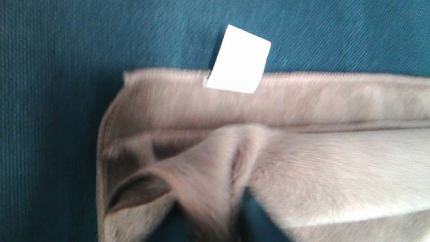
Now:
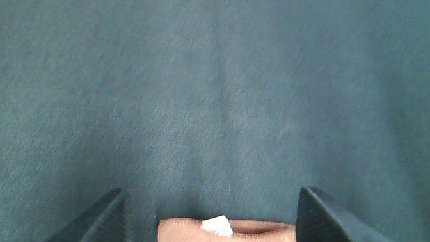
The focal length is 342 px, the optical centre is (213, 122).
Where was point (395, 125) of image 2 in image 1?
out of view
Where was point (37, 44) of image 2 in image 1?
out of view
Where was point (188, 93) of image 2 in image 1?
out of view
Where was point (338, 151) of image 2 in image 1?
out of view
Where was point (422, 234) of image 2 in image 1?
out of view
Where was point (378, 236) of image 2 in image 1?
on the gripper
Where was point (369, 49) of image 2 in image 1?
out of view
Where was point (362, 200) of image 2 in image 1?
out of view
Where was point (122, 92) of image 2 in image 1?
out of view
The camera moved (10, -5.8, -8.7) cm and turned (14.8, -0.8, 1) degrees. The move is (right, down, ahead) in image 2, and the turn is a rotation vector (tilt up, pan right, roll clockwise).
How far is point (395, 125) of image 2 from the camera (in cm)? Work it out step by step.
In image 1: out of view, so can't triangulate
Estimated depth ≈ 46.6 cm
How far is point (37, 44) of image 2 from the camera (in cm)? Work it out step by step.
In image 1: out of view, so can't triangulate
Estimated depth ≈ 30.6 cm
